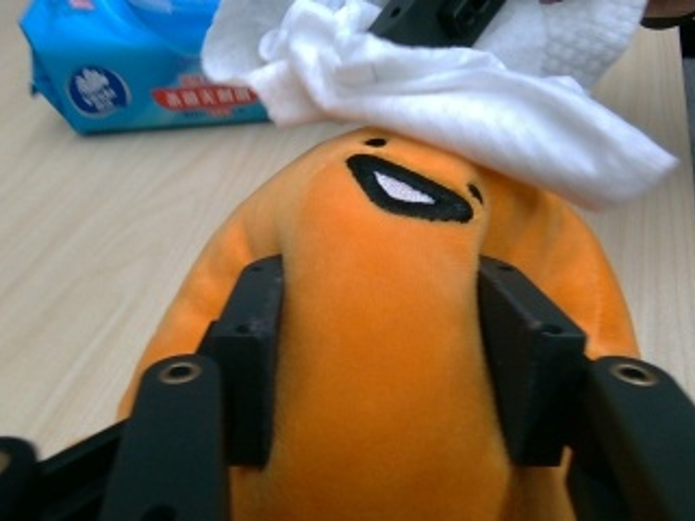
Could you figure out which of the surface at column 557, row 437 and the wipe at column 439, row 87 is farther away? The wipe at column 439, row 87 is further.
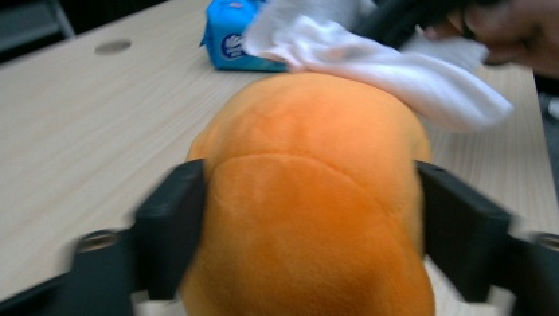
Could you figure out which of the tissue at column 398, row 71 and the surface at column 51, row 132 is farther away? The surface at column 51, row 132 is further.
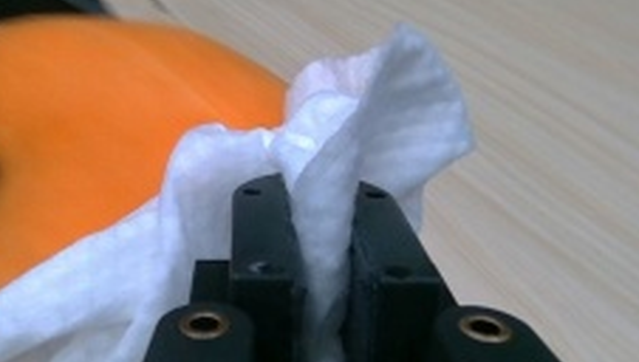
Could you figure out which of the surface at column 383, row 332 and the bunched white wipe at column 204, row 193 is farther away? The bunched white wipe at column 204, row 193 is further.
